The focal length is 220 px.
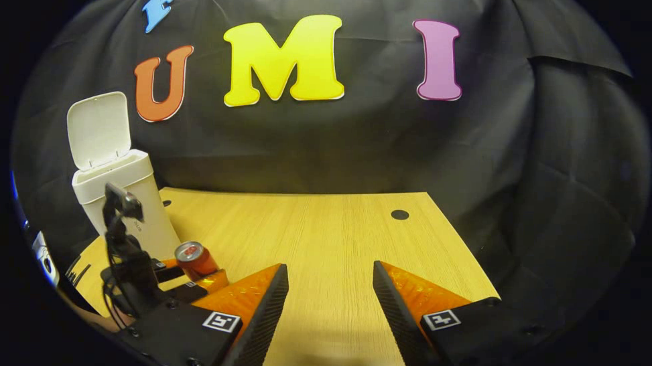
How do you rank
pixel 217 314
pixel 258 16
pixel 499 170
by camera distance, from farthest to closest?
pixel 499 170
pixel 258 16
pixel 217 314

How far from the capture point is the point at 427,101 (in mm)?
536

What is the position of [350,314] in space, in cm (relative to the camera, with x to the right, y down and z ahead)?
(4.3, 27.0, 31.7)

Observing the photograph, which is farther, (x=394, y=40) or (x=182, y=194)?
(x=182, y=194)

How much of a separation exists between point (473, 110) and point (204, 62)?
882 millimetres

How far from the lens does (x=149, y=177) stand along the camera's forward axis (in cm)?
33.6

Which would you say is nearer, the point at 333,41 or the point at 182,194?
the point at 333,41

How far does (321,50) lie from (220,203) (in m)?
0.635

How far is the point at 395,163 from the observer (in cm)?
65.9

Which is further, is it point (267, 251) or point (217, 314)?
point (267, 251)

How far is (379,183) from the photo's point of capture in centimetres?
71.1

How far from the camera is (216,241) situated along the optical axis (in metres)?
0.492

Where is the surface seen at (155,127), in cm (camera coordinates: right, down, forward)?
(-60.6, -21.0, 55.4)

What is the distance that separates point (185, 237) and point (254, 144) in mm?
382

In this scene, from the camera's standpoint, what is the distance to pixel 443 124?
0.573 meters

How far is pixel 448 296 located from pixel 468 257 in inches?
17.92

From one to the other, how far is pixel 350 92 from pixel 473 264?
601 mm

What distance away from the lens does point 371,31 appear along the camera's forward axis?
44.9 cm

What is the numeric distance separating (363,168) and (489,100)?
0.529 m

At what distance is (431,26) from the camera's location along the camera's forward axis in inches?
16.43

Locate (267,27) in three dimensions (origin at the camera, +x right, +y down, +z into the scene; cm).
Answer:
(-17.6, -50.9, 44.8)

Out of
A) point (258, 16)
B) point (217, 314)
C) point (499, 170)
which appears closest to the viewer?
point (217, 314)

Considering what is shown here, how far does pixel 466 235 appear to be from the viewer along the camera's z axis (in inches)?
30.01
